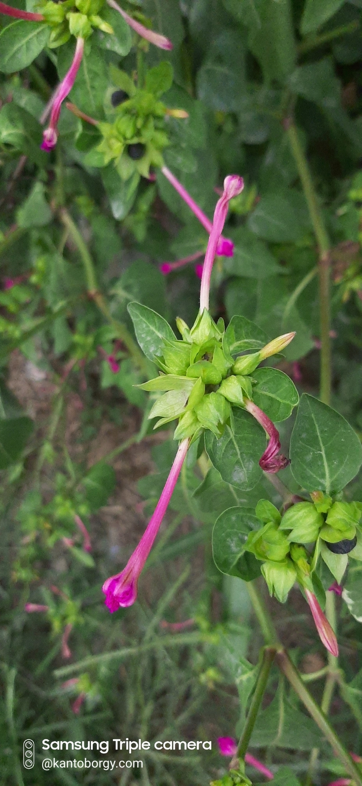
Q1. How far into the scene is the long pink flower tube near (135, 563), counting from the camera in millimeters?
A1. 135 millimeters

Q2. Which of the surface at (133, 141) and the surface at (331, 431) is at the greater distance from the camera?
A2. the surface at (133, 141)

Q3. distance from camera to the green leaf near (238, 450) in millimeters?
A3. 147 millimeters

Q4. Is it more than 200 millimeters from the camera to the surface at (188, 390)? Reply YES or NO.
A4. NO

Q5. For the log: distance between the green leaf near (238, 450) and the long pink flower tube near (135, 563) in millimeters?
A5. 34 millimeters

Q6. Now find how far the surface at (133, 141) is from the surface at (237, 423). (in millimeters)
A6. 92 millimeters

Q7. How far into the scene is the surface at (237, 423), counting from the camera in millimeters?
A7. 149 millimeters

